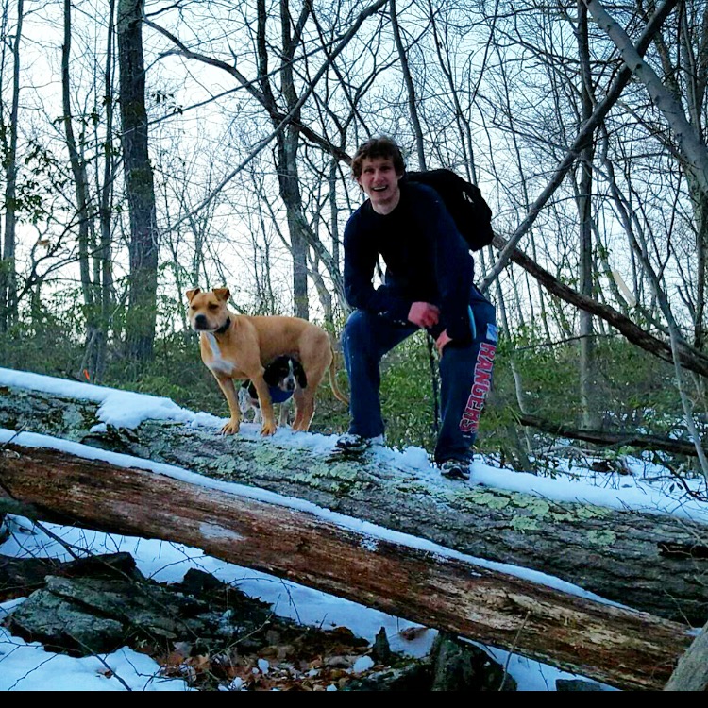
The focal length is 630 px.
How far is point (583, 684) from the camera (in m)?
3.10
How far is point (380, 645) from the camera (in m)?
3.51
